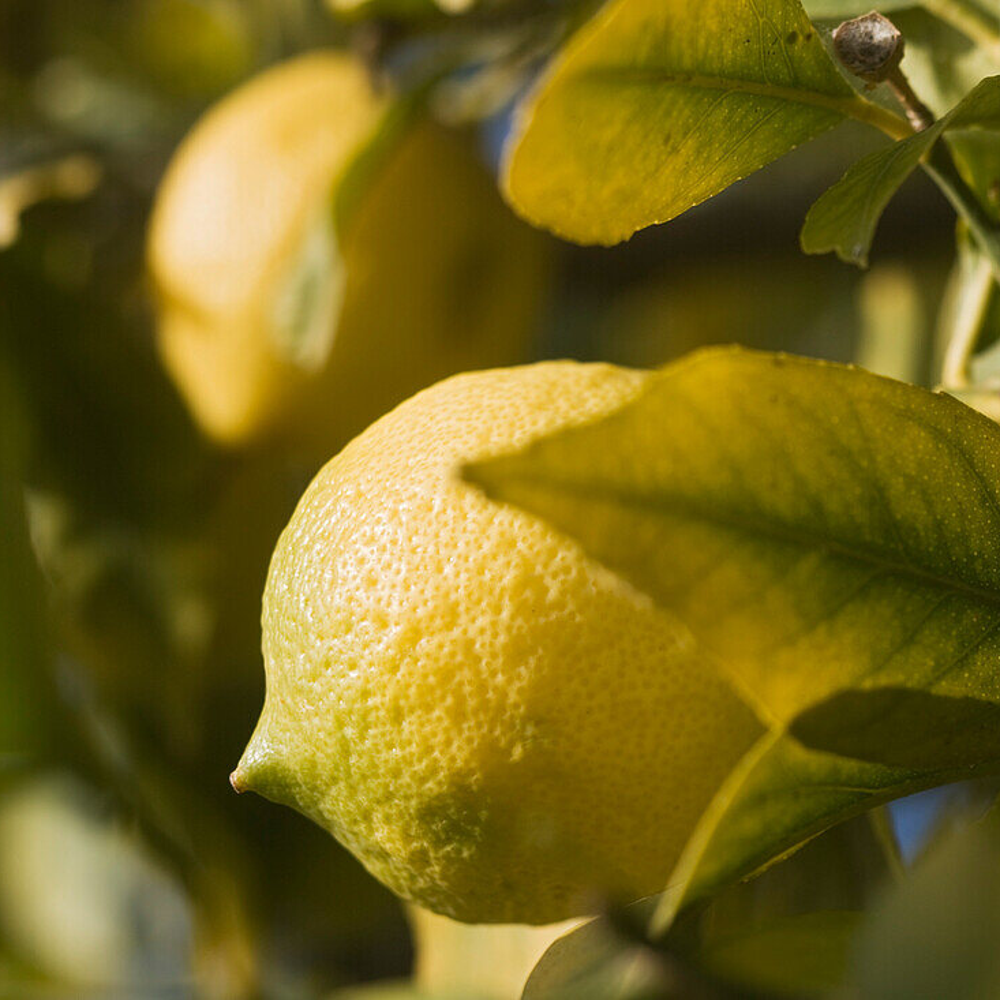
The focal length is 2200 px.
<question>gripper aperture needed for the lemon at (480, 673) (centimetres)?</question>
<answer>6.3 cm</answer>
